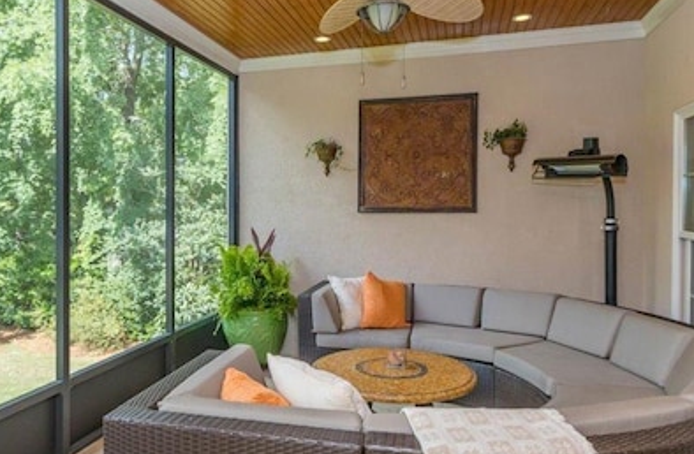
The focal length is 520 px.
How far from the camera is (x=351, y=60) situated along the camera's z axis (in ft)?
16.6

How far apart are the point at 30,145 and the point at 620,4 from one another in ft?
13.7

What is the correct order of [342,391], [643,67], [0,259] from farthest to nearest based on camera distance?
[643,67] → [0,259] → [342,391]

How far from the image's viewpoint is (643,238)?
451 centimetres

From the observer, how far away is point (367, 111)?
5.02 meters

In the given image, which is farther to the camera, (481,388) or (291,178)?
(291,178)

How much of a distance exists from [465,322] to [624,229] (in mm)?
1546

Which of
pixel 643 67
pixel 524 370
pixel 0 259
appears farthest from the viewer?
pixel 643 67

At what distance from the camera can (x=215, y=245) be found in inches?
193

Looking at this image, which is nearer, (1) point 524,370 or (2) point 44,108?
(2) point 44,108

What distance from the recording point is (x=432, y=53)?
4881 millimetres

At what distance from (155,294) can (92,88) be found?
1.62 metres

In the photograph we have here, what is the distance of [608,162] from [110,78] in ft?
11.8

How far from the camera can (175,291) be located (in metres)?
4.22

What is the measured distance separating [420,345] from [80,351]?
2.42 metres

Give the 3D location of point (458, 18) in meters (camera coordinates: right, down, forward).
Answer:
(0.58, -1.10, 2.77)

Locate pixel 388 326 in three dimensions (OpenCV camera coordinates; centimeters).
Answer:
(32, 82, 432)

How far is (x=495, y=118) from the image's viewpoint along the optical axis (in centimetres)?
479

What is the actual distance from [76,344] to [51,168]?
1071 millimetres

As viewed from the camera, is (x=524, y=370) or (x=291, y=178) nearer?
(x=524, y=370)

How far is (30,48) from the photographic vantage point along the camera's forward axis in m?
2.75

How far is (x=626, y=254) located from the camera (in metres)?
4.58

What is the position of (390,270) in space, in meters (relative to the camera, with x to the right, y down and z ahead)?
(0.39, 0.41, 5.02)
